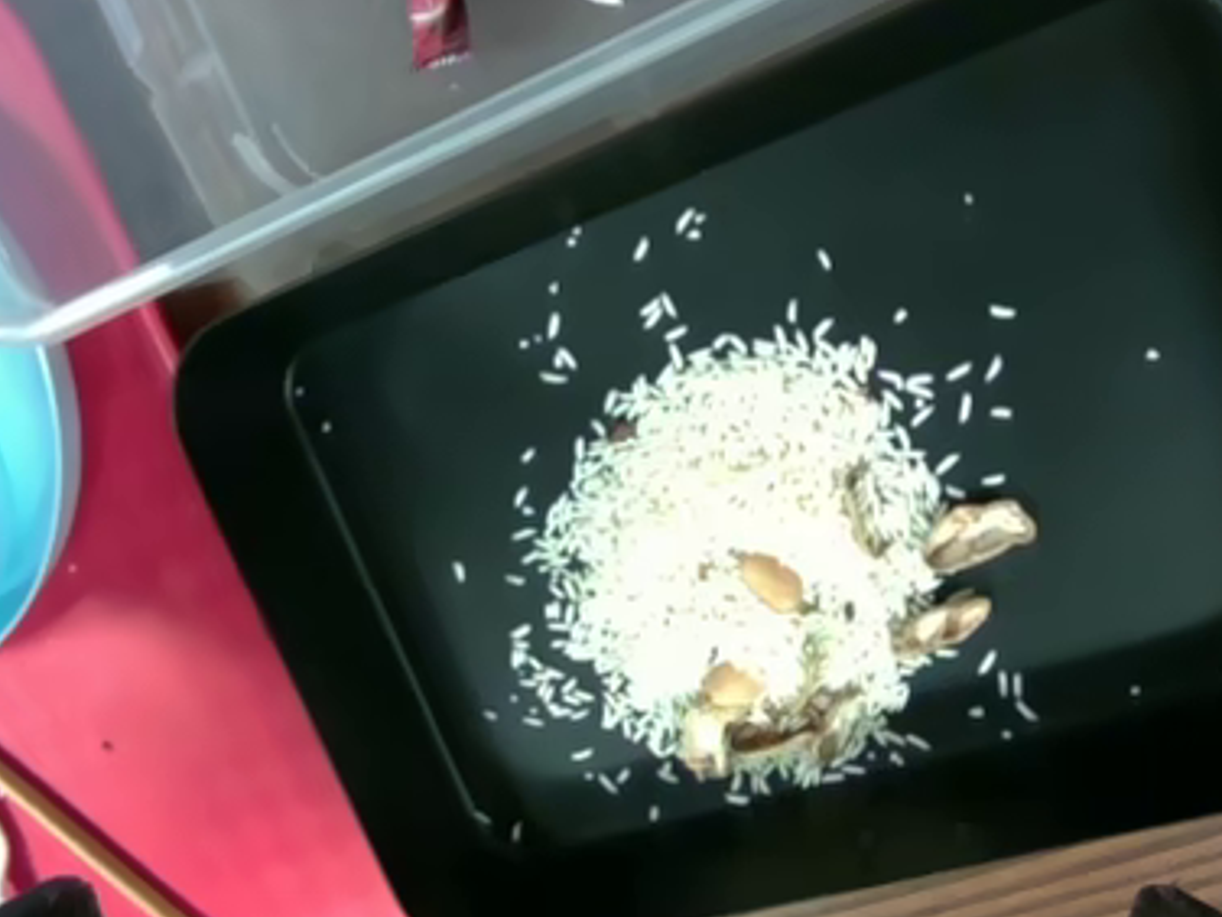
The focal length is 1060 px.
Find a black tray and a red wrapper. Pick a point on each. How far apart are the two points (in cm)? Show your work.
Black tray: pixel (1152, 108), depth: about 23.4 cm
Red wrapper: pixel (437, 50), depth: about 25.5 cm
Offset in the image plane: about 16.5 cm
Depth offset = 25.5 - 23.4 = 2.1 cm
Total distance = sqrt(offset in the image plane^2 + depth offset^2) = sqrt(16.5^2 + 2.1^2) = 16.6 cm
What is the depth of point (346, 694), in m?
0.29
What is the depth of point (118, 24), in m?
0.27
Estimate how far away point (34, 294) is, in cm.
19.9
